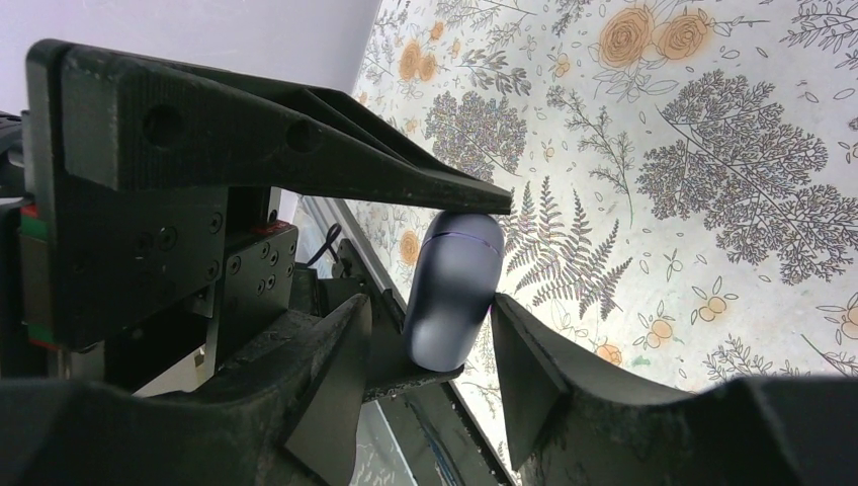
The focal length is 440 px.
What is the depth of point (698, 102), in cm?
26.2
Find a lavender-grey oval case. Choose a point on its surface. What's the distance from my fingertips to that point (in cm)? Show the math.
Where the fingertips would meet: pixel (430, 301), depth ≈ 14.9 cm
Lavender-grey oval case: pixel (459, 262), depth ≈ 13.4 cm
Ahead = object depth − fingertip depth = 13.4 − 14.9 = -1.5 cm
Right of the fingertips ≈ 0.9 cm
Down from the fingertips ≈ -1.4 cm
Distance = √(ahead² + right² + down²) = √((-1.5)² + 0.9² + (-1.4)²) = 2.2 cm
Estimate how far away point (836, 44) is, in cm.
21.2
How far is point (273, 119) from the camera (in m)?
0.098
